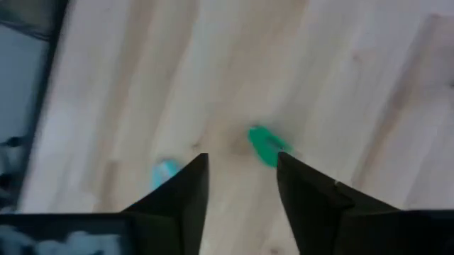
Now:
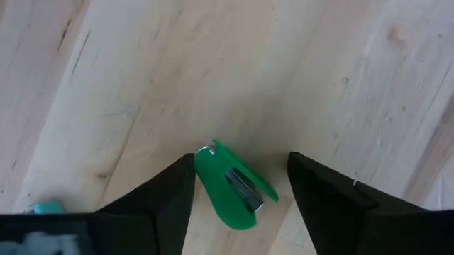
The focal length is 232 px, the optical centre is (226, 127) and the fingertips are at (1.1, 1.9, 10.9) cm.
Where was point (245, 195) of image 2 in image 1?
[275, 149]
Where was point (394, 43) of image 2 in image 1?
[357, 61]
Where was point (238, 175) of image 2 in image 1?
[272, 138]
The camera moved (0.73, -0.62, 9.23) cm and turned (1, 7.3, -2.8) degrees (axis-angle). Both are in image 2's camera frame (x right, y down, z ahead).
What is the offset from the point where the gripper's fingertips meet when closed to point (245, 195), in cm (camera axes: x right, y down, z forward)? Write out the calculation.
In image 1: (275, 149)
Lens distortion: small
With the camera's turn undone = (275, 149) rotated by (-1, -7.3, 2.8) degrees = (244, 154)
Disparity in y = 154 - 195 = -41 px
Pixels from centre = 154 - 127 = 27 px
Depth = (focal length × move down - pixels from centre × move ahead) / disparity = (232 × (-0.62) - 27 × 9.23) / (-41) = (-143.84 - 249.21) / (-41) = -393.05 / (-41) = 9.6 cm
Right of the camera = (x - centre x) × depth / focal length = (245 - 226) × 9.6 / 232 = 0.8 cm
Down from the camera = (y - centre y) × depth / focal length = (195 - 127) × 9.6 / 232 = 2.8 cm
From the fingertips = (right, down, depth) - fingertips = (0.8, 2.8, 9.6) - (1.1, 1.9, 10.9) = (-0.3, 0.9, -1.3) cm
Would closing now pinch that exact spot? yes
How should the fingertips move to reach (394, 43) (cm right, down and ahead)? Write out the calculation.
In image 1: (357, 61)
Lens distortion: small
With the camera's turn undone = (357, 61) rotated by (-1, -7.3, 2.8) degrees = (323, 75)
Disparity in x = 323 - 394 = -71 px
Pixels from centre = 323 - 226 = 97 px
Depth = (focal length × move right - pixels from centre × move ahead) / disparity = (232 × 0.73 - 97 × 9.23) / (-71) = (169.36 - 895.31) / (-71) = -725.95 / (-71) = 10.2 cm
Right of the camera = (x - centre x) × depth / focal length = (394 - 226) × 10.2 / 232 = 7.4 cm
Down from the camera = (y - centre y) × depth / focal length = (43 - 127) × 10.2 / 232 = -3.7 cm
From the fingertips = (right, down, depth) - fingertips = (7.4, -3.7, 10.2) - (1.1, 1.9, 10.9) = (6.3, -5.6, -0.7) cm
Would closing now pinch that exact spot? no
